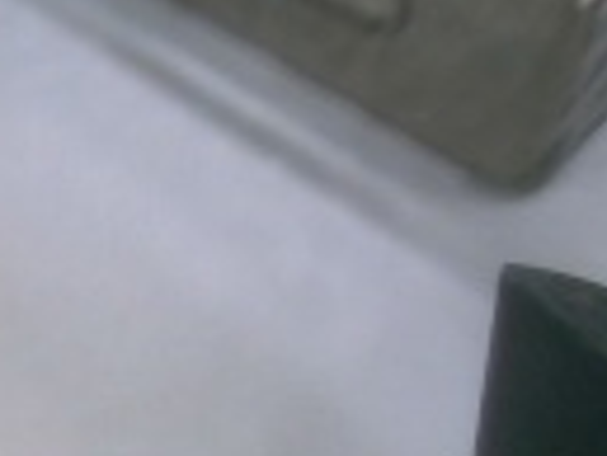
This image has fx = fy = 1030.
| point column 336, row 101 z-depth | 10.2 inches |
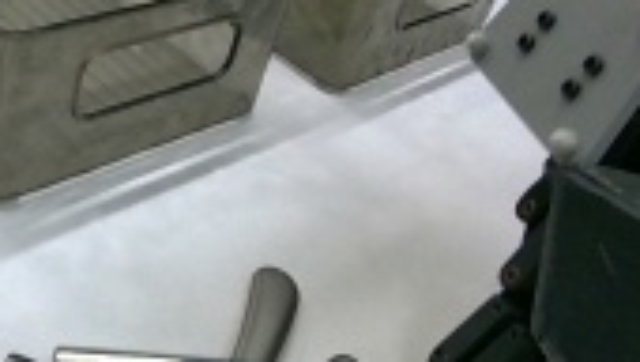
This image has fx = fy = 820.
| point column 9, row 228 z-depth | 11.3 inches |
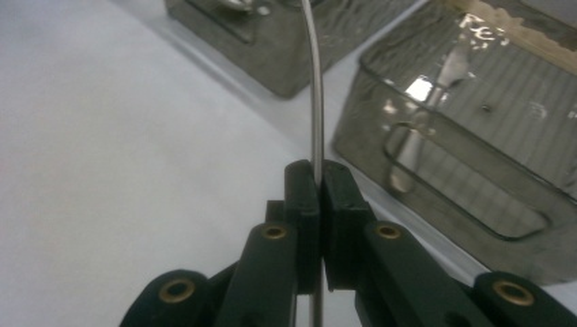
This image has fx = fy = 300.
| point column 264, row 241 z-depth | 2.6 inches |
